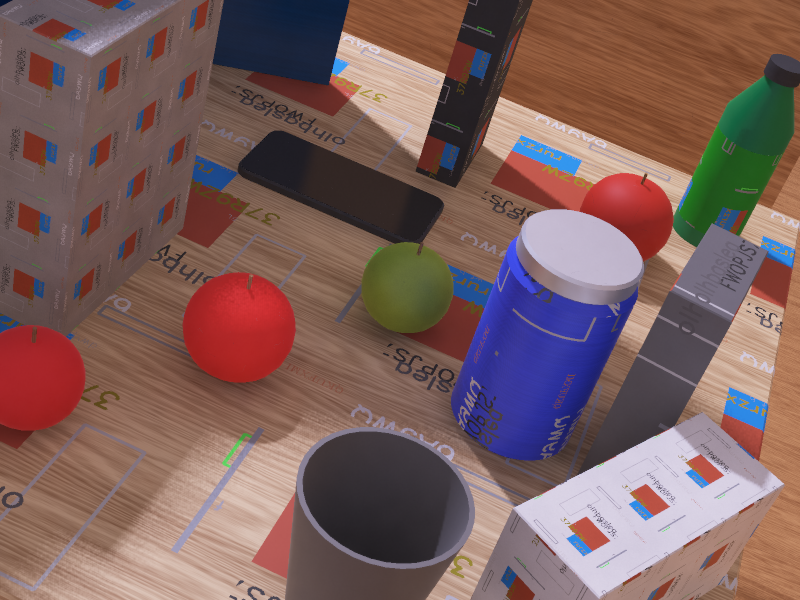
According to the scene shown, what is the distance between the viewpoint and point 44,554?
2.135ft

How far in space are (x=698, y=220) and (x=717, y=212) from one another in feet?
0.062

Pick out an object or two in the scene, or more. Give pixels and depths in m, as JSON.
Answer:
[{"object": "box", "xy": [636, 523], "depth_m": 0.646}, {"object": "bottle", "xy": [741, 154], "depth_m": 1.000}]

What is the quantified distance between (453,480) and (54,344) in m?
0.242

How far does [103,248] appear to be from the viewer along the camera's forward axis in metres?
0.774

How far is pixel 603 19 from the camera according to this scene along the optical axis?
1.431 metres

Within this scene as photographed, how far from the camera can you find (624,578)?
614mm

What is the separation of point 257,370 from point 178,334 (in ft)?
0.258

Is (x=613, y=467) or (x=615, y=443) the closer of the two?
(x=613, y=467)

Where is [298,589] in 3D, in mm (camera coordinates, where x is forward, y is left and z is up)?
(619, 51, -146)

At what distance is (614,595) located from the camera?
614 mm

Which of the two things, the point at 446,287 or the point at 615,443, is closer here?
the point at 615,443

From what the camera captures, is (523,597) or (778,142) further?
(778,142)

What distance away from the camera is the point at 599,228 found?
754mm

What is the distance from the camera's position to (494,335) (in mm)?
753

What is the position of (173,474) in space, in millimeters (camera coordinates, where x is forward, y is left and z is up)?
(715, 132, -102)

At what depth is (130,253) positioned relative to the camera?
0.820 meters

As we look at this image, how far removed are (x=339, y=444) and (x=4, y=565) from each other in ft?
0.613
